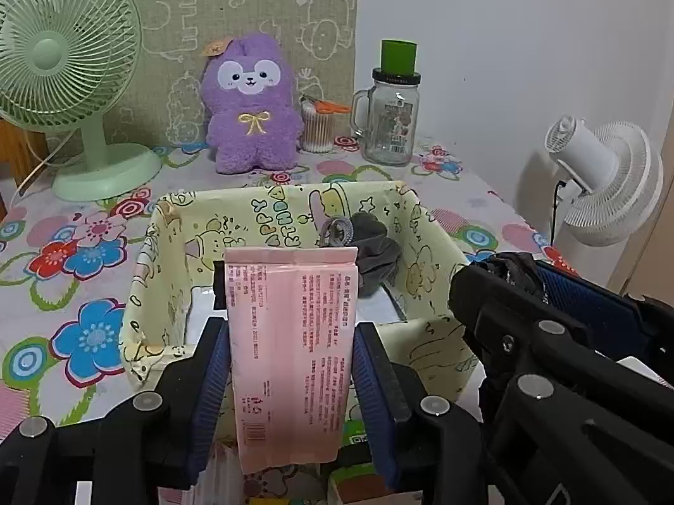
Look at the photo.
[request] If a card slides sideways across the lens and the cotton swab jar at (x=319, y=122) is still visible after the green fan at (x=62, y=72) is hidden, which side did the card come from, left or right?
[reply] left
[request] If a cord tied at the lens exactly reached the pink tissue pack at (x=288, y=344), would it be too short for the cotton swab jar at (x=319, y=122)?
[reply] yes
[request] If the arm must grab whichever item is horizontally nearer the right edge of the image, which does it take, the green fan at (x=62, y=72) or the purple plush at (x=249, y=103)?
[reply] the purple plush
[request] With fake shallow focus locked on the nearest part of the scene, which of the purple plush at (x=249, y=103) or the pink tissue pack at (x=288, y=344) would look crisper?
[reply] the pink tissue pack
[request] Assuming the green fan at (x=62, y=72) and the purple plush at (x=249, y=103) were identical in real size, which would cover fewer pixels, the purple plush at (x=249, y=103) or the green fan at (x=62, y=72)?
[reply] the purple plush
[request] Cropping in from just one edge, from which edge, bottom or top, would the green fan at (x=62, y=72) survive longer than the white fan at (x=600, y=179)?
[reply] bottom
